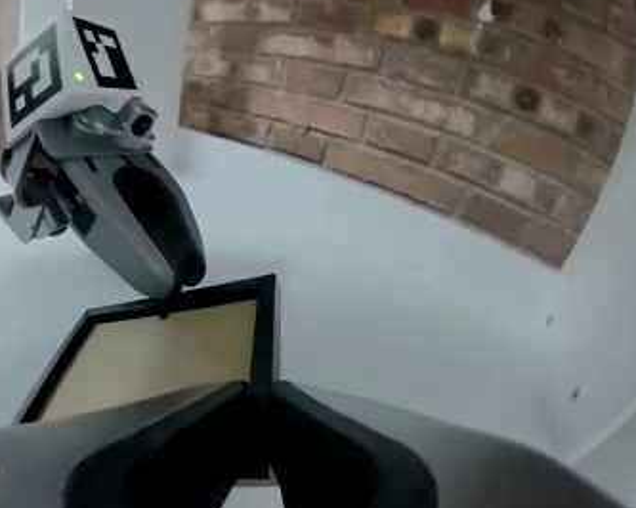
Is it more than 2 in from the camera to the spot at (4,381)?
A. No
B. Yes
Answer:
B.
Quick one: depth of the brick wall located at (428,16)?
A. 28.4 in
B. 20.2 in
C. 14.4 in
Answer:
C.
the spot at (455,413) vs the spot at (113,128), which is further away
A. the spot at (113,128)
B. the spot at (455,413)
Answer:
B.
I'd like the distance from the camera to the spot at (426,281).
A. 34.2 in
B. 157.6 in
C. 15.9 in
D. 73.4 in
Answer:
C.
What depth does the camera see the spot at (39,182) at?
A. 5.1 in
B. 16.5 in
C. 9.2 in
Answer:
A.
So how far away from us is the spot at (312,113) in this picture?
A. 19.6 in
B. 57.4 in
C. 98.3 in
D. 33.5 in
Answer:
A.
Work out how far the spot at (251,203) is from the camera's viewpoint.
A. 2.7 in
B. 18.1 in
C. 5.1 in
D. 9.6 in
Answer:
B.
